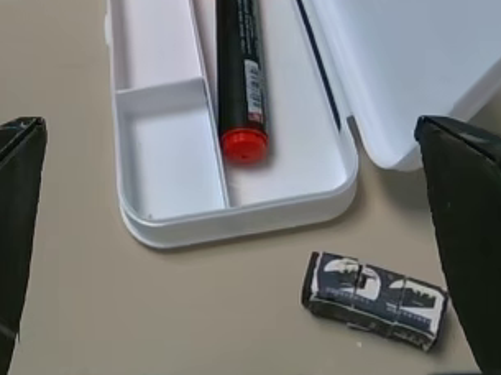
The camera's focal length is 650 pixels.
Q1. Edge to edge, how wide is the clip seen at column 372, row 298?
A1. About 1.9 centimetres

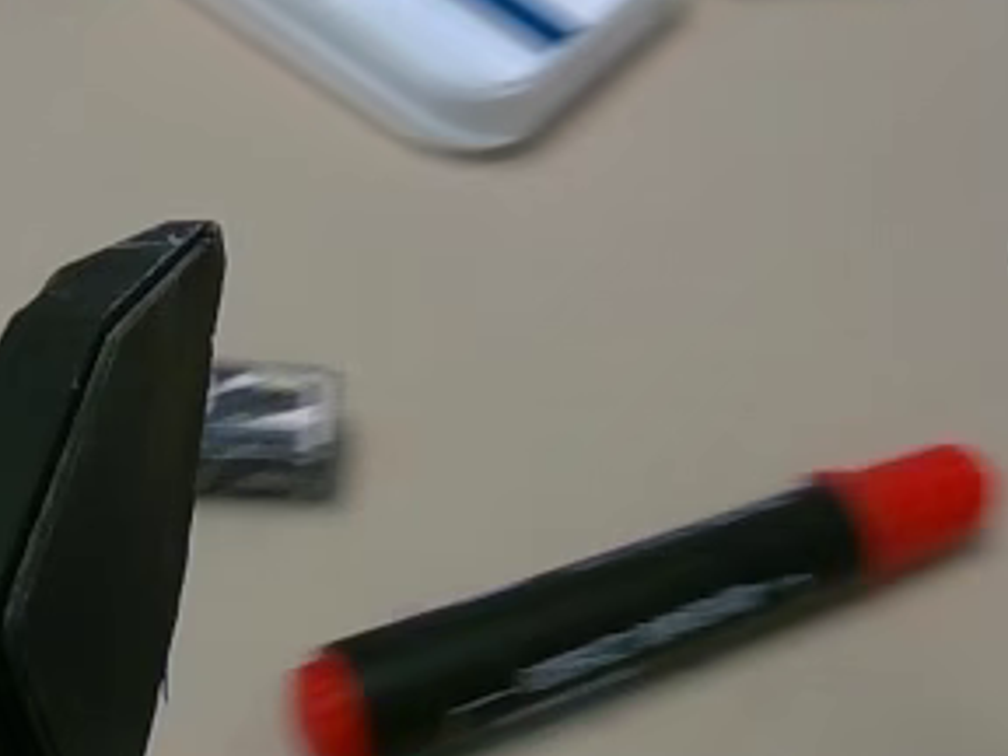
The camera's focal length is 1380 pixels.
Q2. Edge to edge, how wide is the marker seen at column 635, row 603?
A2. About 1.6 centimetres

